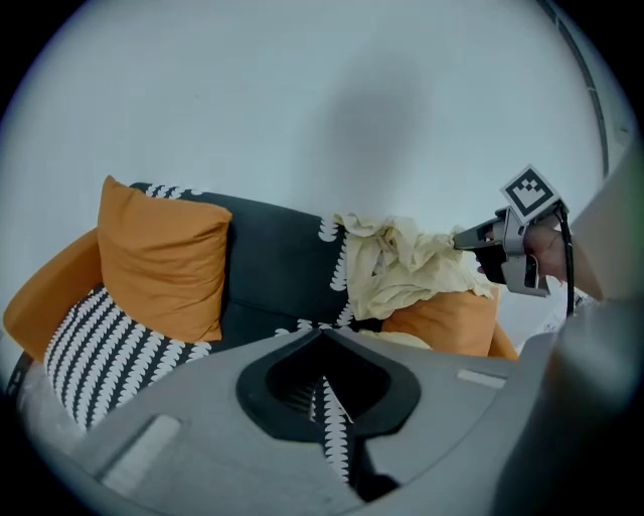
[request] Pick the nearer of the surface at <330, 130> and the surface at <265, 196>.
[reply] surface at <330, 130>
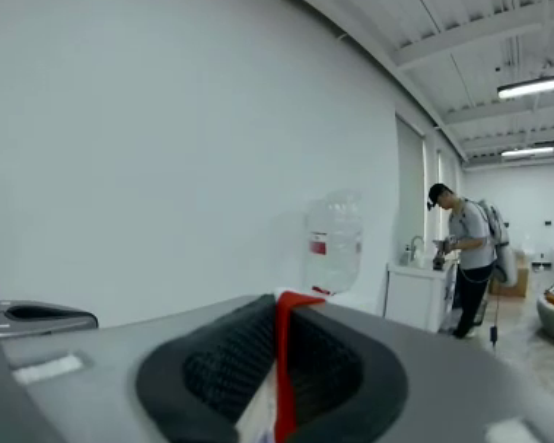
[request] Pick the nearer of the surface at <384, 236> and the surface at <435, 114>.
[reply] surface at <384, 236>
